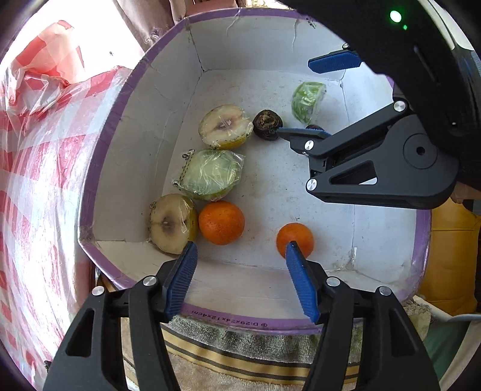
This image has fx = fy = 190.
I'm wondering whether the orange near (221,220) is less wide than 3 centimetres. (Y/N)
N

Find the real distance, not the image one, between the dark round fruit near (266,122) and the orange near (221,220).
My estimate is 12.3 centimetres.

